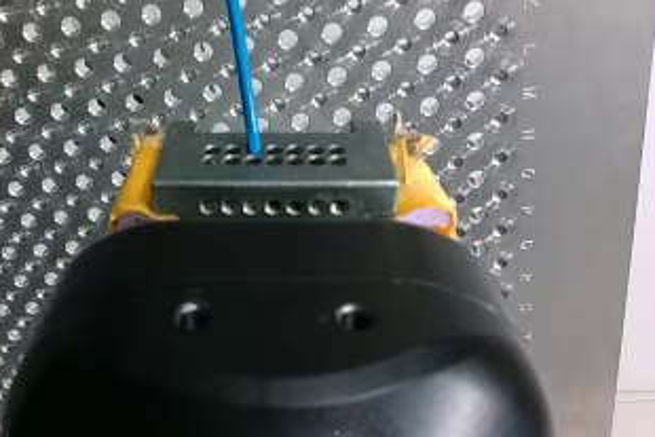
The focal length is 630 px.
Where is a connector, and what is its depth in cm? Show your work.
Pixel: (273, 167)
Endpoints: (157, 169), (394, 169)
Size in pixels = 394 - 157 = 237 px
True size ≈ 4.3 cm
Depth = focal length * true size / size in pixels = 630 * 4.3 / 237 = 11.4 cm
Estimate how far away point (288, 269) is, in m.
0.09
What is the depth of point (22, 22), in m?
0.30
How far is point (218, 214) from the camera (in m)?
0.12
